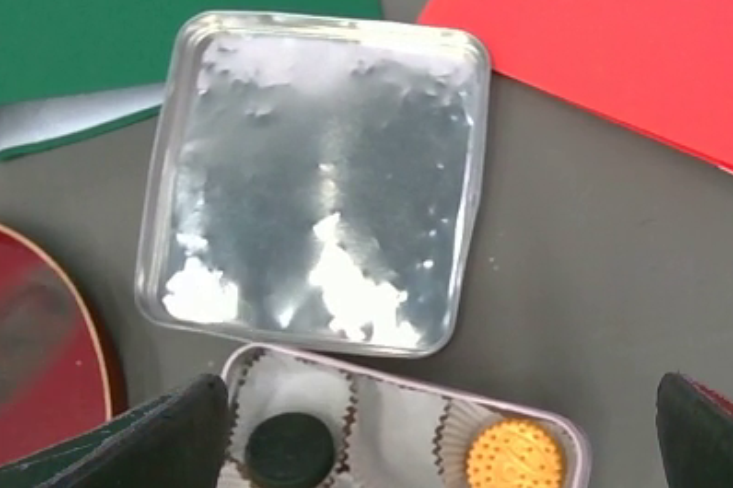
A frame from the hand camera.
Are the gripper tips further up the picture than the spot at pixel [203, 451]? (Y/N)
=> Y.
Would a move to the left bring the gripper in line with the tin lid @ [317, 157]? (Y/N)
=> Y
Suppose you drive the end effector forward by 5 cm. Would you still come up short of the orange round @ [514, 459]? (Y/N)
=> Y
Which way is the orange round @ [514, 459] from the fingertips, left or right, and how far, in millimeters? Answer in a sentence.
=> The sideways correction needed to align the end effector with the orange round @ [514, 459] is 31 mm to the right.
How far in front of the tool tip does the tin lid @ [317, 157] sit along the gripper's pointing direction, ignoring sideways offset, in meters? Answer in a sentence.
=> The remaining forward travel before the fingers are even with the tin lid @ [317, 157] is 0.240 m.
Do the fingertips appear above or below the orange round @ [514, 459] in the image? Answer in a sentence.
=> In the image, the fingertips are above the orange round @ [514, 459].
